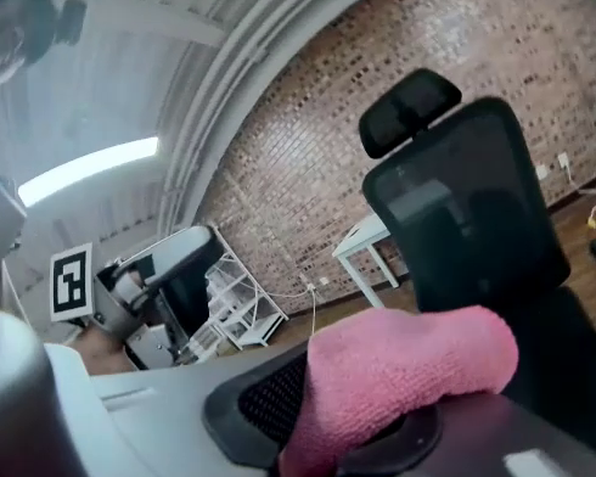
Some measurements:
Distance of the chair @ (484,220) from the lens?
Answer: The chair @ (484,220) sits 0.32 m from the camera.
How far is point (191,139) from where the picture was taken?
Answer: The camera sees point (191,139) at a depth of 1.82 m.
Does point (498,239) or point (169,142) sit farther from the camera?
Answer: Between point (498,239) and point (169,142), the object deeper in the scene is point (169,142).
Does point (467,166) sit beyond the 0.58 m mark from the camera? (Y/N)
Answer: N.
How far does the camera sit from point (364,104)?
Answer: Along the camera's viewing axis, point (364,104) is 1.19 m out.
Which is at a greater distance from the camera, point (352,122) or point (259,273)?
Answer: Between point (352,122) and point (259,273), the greater distance from the camera belongs to point (259,273).
